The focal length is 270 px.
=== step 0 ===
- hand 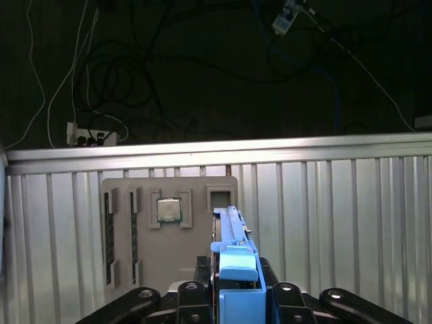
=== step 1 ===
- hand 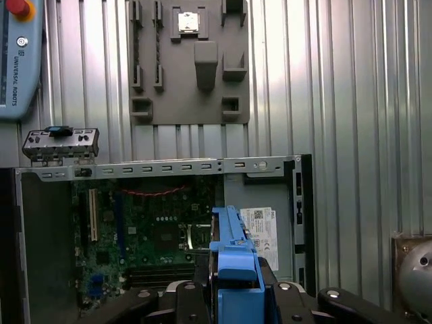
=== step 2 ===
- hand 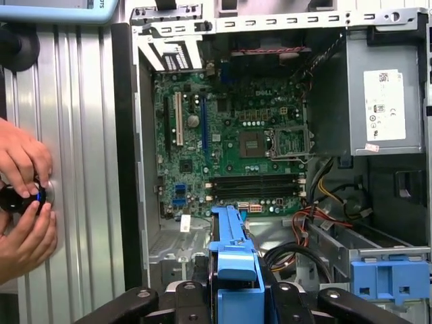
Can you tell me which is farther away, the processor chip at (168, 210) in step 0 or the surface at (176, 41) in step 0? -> surface at (176, 41) in step 0
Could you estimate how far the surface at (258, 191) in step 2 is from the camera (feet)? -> 1.4
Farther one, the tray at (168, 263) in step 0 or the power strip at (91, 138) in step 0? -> power strip
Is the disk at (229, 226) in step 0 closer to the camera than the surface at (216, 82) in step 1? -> yes
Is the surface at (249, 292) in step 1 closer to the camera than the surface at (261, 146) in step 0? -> yes
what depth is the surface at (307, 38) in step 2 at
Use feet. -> 1.0
